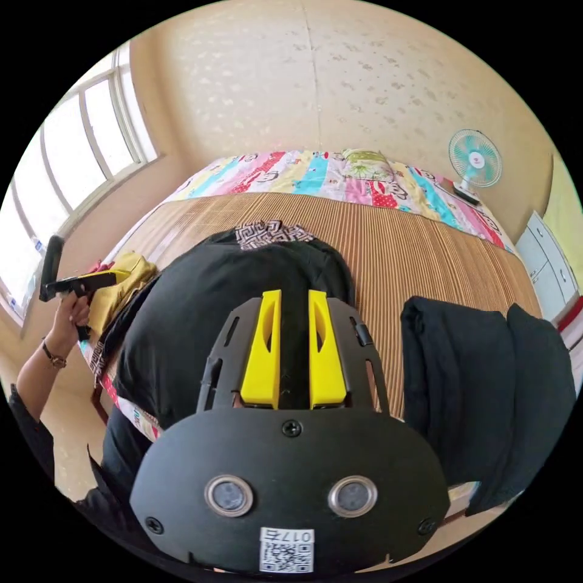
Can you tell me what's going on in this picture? A person is using hand-held grippers with yellow fingers over a bed where dark clothes are laid out, in a room with a window and a fan.
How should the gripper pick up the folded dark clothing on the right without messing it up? Grip it gently through all its layers at a folded edge and lift slowly so it stays folded.
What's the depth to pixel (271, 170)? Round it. Approx. 93 cm
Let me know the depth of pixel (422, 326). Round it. Approx. 29 cm
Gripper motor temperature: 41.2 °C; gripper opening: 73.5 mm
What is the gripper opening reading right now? 73.5 mm
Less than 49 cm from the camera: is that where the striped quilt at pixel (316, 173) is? No
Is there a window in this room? Yes, there is a window on the left side.
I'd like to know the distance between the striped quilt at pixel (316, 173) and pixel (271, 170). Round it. Approx. 29 cm
